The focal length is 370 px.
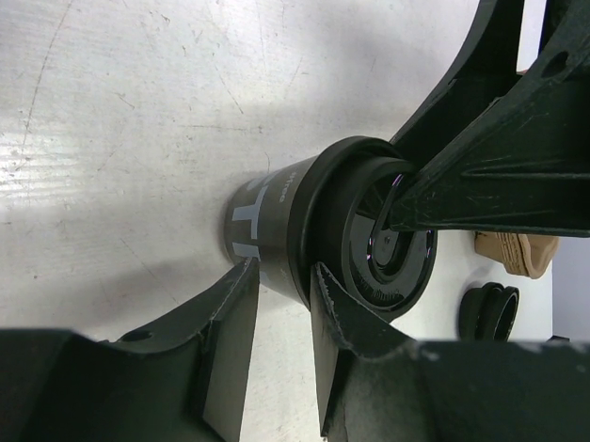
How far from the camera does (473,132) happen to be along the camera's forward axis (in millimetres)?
143

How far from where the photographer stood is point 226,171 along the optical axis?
22.8cm

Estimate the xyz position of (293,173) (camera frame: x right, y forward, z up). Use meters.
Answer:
(-0.001, 0.177, 0.023)

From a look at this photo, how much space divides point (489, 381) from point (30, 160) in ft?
0.644

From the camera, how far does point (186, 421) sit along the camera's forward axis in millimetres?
64

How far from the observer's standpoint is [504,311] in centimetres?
42.5

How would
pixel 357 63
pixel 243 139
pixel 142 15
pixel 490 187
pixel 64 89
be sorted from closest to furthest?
1. pixel 490 187
2. pixel 64 89
3. pixel 142 15
4. pixel 243 139
5. pixel 357 63

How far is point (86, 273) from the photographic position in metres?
0.181

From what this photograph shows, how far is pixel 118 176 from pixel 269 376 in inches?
6.37

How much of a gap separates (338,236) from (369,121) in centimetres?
19.4

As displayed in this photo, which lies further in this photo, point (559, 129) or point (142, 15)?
point (142, 15)

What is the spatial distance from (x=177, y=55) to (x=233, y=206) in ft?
0.297

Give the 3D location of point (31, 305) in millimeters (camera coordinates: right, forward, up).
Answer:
(-121, 167, -39)

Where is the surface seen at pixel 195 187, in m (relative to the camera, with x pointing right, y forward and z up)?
(-0.058, 0.216, 0.019)

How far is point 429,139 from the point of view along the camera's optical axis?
19.3 centimetres

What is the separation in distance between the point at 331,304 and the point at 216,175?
0.149 m

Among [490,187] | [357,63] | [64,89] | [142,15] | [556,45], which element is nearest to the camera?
[556,45]

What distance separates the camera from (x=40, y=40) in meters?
0.168

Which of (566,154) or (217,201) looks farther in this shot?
(217,201)

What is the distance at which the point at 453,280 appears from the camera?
15.87 inches

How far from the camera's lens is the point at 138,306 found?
0.647 ft

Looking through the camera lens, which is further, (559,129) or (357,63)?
(357,63)

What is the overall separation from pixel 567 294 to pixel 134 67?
29.78 inches
